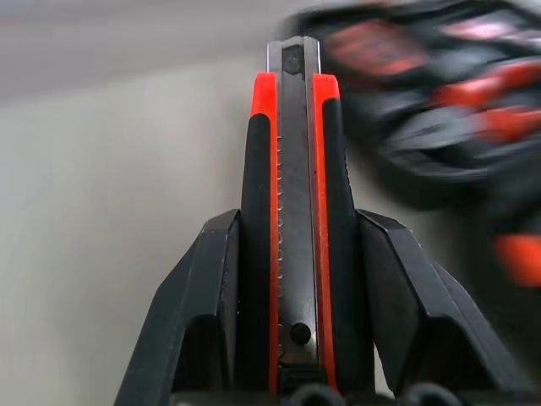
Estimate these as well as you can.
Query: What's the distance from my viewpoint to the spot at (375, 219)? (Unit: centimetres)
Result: The camera is 7.9 cm from the spot at (375, 219).
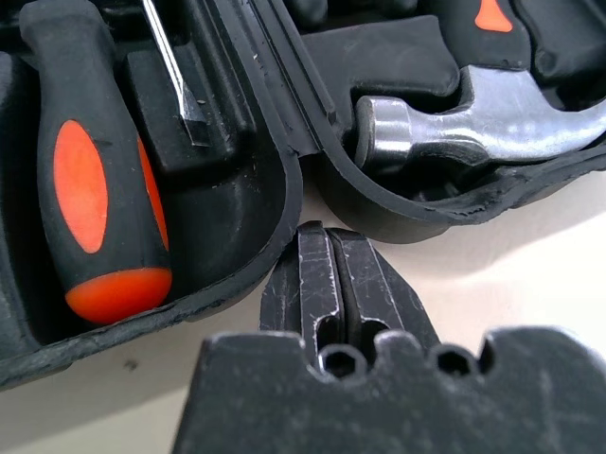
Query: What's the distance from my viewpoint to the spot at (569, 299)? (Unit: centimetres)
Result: The camera is 12.3 cm from the spot at (569, 299).
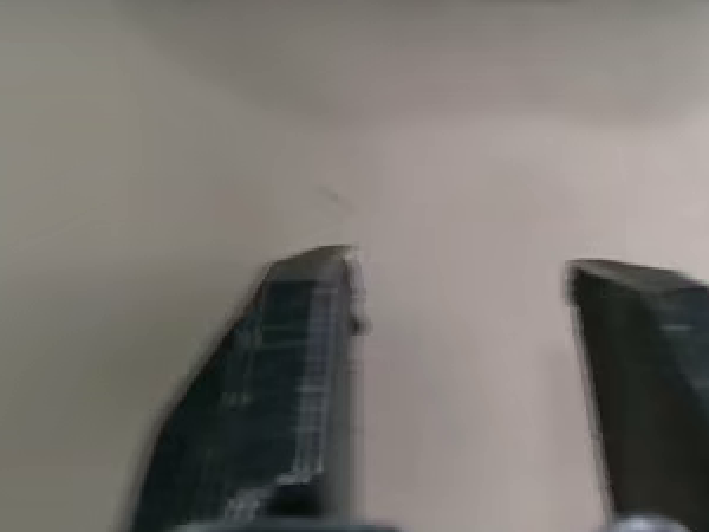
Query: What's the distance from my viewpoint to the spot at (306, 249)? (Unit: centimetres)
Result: The camera is 11.3 cm from the spot at (306, 249).
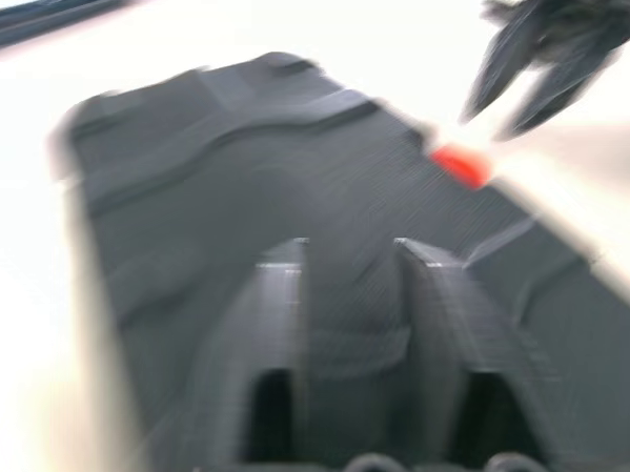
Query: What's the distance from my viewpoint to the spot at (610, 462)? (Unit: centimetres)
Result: The camera is 10.6 cm from the spot at (610, 462).
